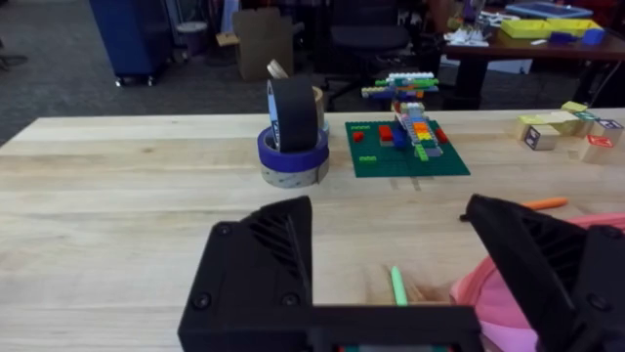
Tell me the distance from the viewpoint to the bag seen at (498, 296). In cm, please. 28.3
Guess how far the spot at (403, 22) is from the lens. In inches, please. 98.3
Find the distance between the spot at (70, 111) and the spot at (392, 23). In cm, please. 247.5
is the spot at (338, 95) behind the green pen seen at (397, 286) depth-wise Yes
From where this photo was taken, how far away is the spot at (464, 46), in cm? 132.2
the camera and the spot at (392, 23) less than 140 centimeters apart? No
